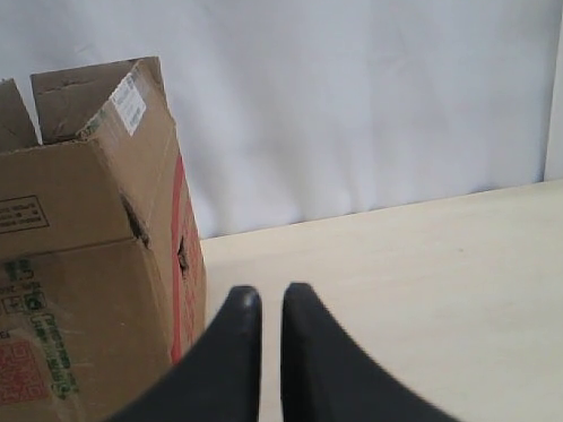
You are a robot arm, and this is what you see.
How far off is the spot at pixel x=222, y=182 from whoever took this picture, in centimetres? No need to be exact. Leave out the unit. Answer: 69
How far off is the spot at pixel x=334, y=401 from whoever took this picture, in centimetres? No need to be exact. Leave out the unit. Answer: 7
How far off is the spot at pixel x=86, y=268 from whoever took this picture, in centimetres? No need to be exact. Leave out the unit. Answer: 32
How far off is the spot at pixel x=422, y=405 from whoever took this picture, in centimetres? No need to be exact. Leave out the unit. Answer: 7
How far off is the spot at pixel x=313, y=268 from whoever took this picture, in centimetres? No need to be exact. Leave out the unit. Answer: 59
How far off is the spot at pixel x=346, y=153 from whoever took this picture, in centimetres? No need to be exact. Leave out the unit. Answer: 67
